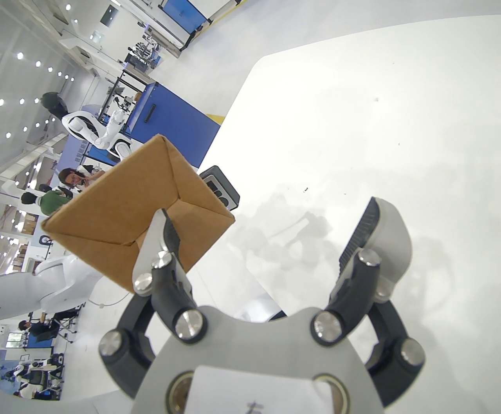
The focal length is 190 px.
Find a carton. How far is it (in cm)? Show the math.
Position in the image: (129, 204)
Edges: (92, 266), (198, 176)
Apparent size = sqrt((198 - 92)^2 + (266 - 176)^2) = 139 px
True size: about 8.8 cm
Depth = focal length * true size / apparent size = 190 * 8.8 / 139 = 12.0 cm
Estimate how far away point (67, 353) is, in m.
3.294
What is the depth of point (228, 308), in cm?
122.9
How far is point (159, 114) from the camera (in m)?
1.237
